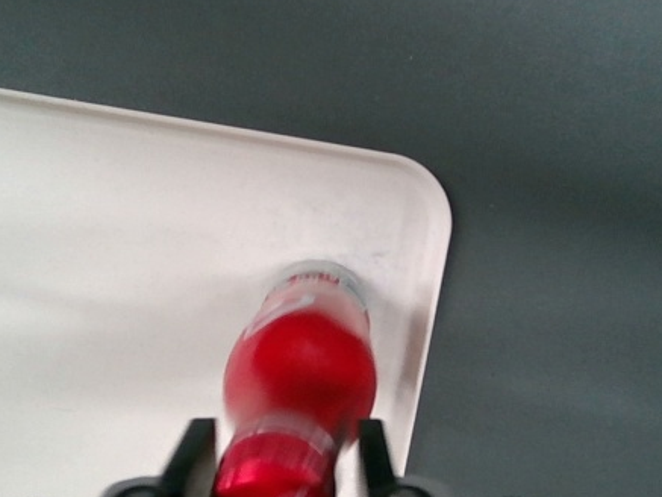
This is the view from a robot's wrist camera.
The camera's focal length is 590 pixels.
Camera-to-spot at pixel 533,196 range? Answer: The depth is 31.0 cm.
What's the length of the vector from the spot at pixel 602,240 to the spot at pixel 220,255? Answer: ~20.2 cm
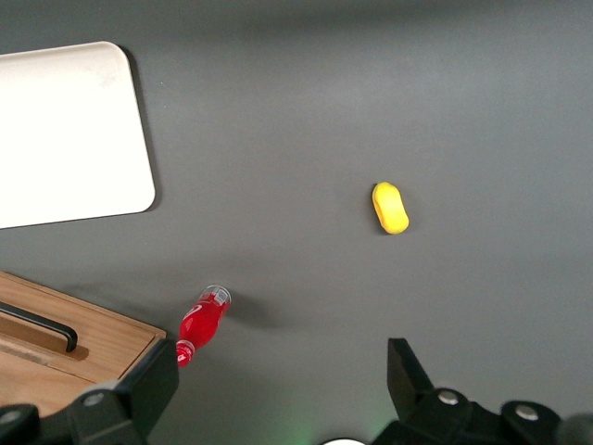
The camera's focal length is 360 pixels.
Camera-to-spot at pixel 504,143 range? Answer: The depth is 58.4 cm.
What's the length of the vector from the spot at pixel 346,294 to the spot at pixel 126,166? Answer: ~43.8 cm
